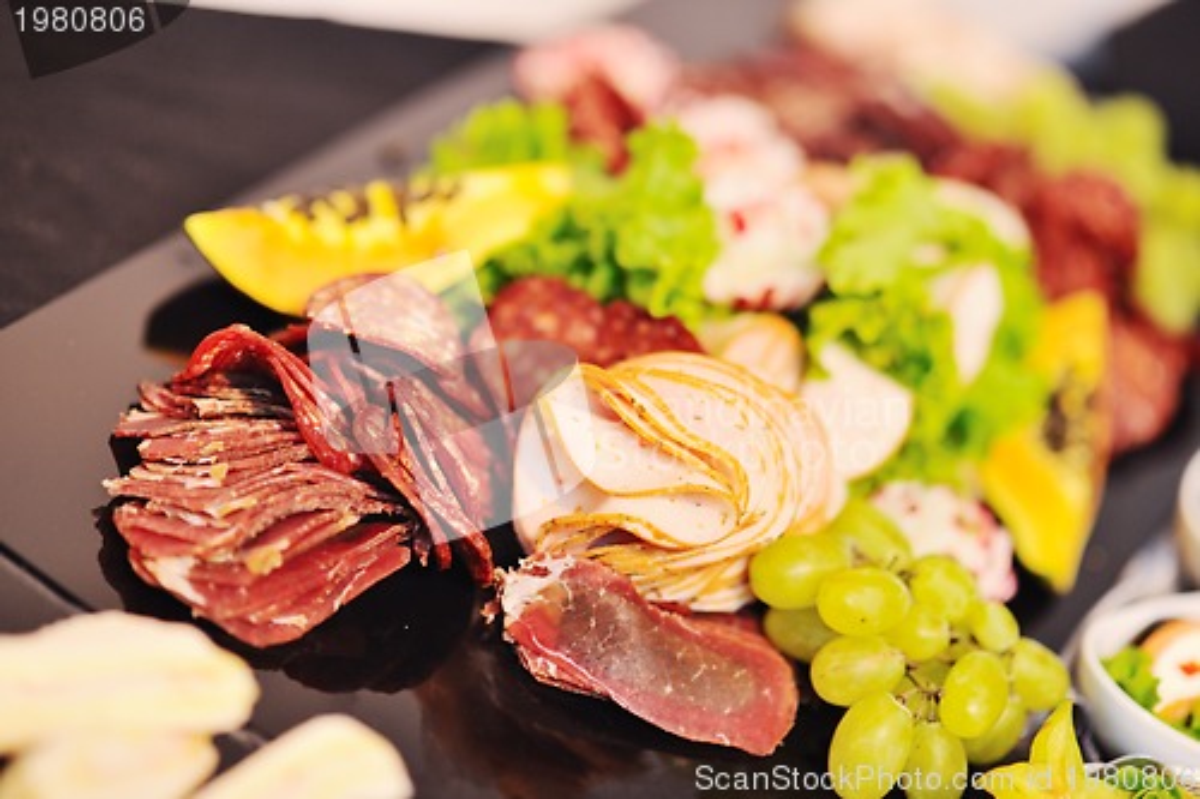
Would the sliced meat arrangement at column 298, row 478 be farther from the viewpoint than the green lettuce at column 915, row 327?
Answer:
No
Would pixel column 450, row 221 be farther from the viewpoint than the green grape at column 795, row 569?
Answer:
Yes
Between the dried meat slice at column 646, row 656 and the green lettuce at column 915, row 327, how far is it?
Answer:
13.2 cm
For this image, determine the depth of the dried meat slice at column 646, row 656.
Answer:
45.4 cm
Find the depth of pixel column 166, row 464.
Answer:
44.2 cm
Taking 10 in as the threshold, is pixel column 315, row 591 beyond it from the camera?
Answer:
Yes
